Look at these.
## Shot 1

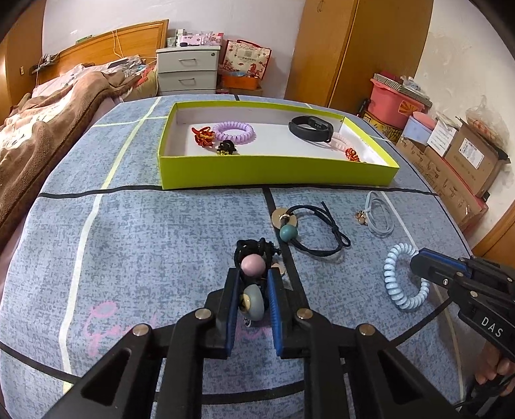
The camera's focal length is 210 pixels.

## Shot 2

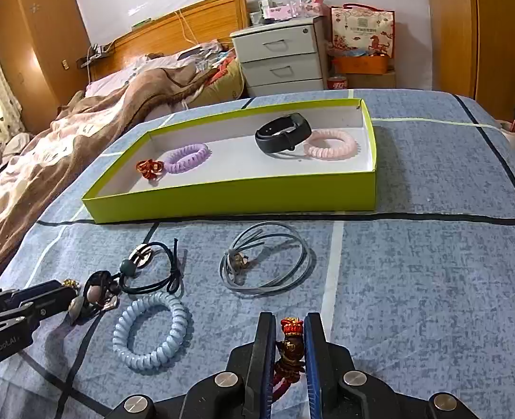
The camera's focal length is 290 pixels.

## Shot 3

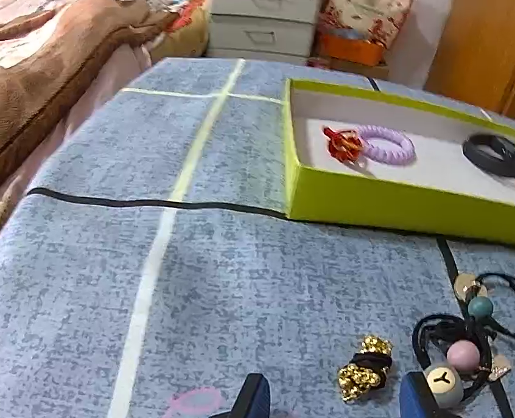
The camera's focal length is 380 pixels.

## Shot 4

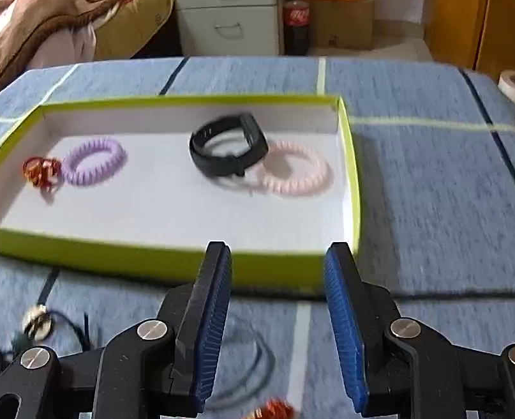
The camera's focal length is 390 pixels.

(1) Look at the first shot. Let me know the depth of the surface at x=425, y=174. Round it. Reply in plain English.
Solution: Along the camera's viewing axis, the surface at x=425, y=174 is 55cm out.
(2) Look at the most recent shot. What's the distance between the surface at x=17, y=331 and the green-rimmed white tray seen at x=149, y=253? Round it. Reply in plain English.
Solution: Going straight from the surface at x=17, y=331 to the green-rimmed white tray seen at x=149, y=253 covers 10cm.
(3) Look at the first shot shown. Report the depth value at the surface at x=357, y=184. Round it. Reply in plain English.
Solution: The z-distance from the camera to the surface at x=357, y=184 is 22cm.
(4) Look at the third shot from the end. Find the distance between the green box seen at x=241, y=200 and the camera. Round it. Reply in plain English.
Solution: Along the camera's viewing axis, the green box seen at x=241, y=200 is 21cm out.
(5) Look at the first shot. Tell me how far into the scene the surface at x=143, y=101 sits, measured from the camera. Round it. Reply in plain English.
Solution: The z-distance from the camera to the surface at x=143, y=101 is 32cm.
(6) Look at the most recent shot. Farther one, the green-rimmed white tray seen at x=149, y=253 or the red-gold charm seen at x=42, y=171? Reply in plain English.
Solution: Between the green-rimmed white tray seen at x=149, y=253 and the red-gold charm seen at x=42, y=171, the greater distance from the camera belongs to the red-gold charm.
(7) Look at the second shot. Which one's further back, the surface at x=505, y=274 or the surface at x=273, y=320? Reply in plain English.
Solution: Of the surface at x=505, y=274 and the surface at x=273, y=320, the one farther from the camera is the surface at x=505, y=274.
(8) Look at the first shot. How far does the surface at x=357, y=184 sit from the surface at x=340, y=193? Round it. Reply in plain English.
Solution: The distance of the surface at x=340, y=193 from the surface at x=357, y=184 is about 4cm.
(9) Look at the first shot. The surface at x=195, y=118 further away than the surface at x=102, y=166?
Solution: yep
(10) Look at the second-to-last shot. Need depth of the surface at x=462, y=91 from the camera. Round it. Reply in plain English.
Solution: Measured from the camera, the surface at x=462, y=91 is 125cm away.
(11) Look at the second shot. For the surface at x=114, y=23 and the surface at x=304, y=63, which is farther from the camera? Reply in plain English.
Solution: Measured from the camera, the farther of the surface at x=114, y=23 and the surface at x=304, y=63 is the surface at x=114, y=23.
